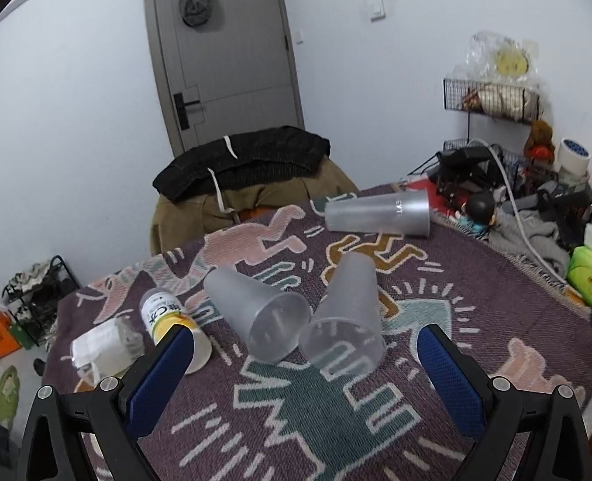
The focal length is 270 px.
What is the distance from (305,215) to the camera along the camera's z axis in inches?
21.33

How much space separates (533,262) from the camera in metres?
0.315

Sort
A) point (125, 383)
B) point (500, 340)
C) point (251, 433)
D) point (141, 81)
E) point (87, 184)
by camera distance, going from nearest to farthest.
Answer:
point (125, 383) → point (251, 433) → point (500, 340) → point (141, 81) → point (87, 184)

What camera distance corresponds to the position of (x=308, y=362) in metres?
0.288

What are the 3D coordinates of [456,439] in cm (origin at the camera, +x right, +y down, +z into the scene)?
(15.3, 19.1, 17.0)

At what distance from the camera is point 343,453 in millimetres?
190

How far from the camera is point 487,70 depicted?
1.575ft

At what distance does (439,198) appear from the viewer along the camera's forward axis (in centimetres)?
55.1

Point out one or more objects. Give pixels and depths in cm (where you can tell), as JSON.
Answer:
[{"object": "dark jacket", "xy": [240, 163], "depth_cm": 69.3}, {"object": "crumpled white wrapper", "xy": [105, 346], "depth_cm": 26.6}, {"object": "patterned purple cloth", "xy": [498, 307], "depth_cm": 28.4}, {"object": "small yellow-labelled bottle", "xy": [170, 320]}]

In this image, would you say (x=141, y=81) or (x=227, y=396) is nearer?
(x=227, y=396)

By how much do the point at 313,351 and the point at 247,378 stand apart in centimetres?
8.9

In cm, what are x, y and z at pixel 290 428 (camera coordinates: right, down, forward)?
(-0.7, 18.7, 22.1)

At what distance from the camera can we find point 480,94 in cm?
50.1

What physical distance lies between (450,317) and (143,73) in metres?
1.770

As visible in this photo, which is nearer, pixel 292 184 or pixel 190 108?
pixel 292 184

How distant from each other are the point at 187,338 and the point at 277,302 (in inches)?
7.09

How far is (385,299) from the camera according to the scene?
34.9 centimetres

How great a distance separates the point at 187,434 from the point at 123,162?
63.96 inches
